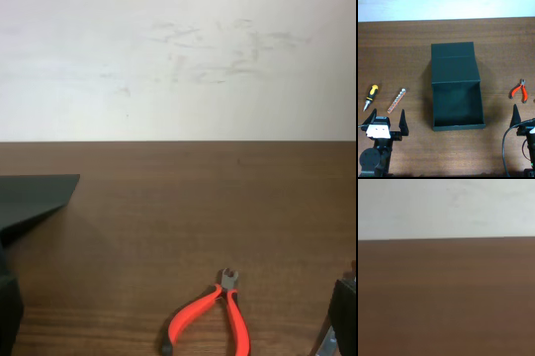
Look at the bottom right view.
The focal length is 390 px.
Tell me the distance between pixel (x=359, y=274) and pixel (x=526, y=262).
[1] 8.7 in
[2] 34.7 in
[3] 17.4 in
[1] 8.7 in
Which is further into the scene, pixel (x=526, y=262) or pixel (x=437, y=318)?
[1] pixel (x=437, y=318)
[2] pixel (x=526, y=262)
[2] pixel (x=526, y=262)
What distance separates pixel (x=368, y=293) from the camera?
[1] 19.9 in
[2] 36.3 in
[1] 19.9 in
Using depth, how far is pixel (x=437, y=318) from pixel (x=380, y=207)?
[1] 33.7 in
[2] 18.2 in
[3] 9.8 in
[3] 9.8 in
camera to pixel (x=410, y=244) distance pls
[1] 24.8 in
[2] 5.5 in
[3] 2.6 in
[4] 11.7 in
[1] 24.8 in
How much distance lies between pixel (x=368, y=293) and pixel (x=410, y=244), point to point?
[1] 5.8 in
[2] 3.2 in
[1] 5.8 in
Is pixel (x=380, y=207) more than 10 in from where the picture was taken?
[1] Yes
[2] No
[1] Yes
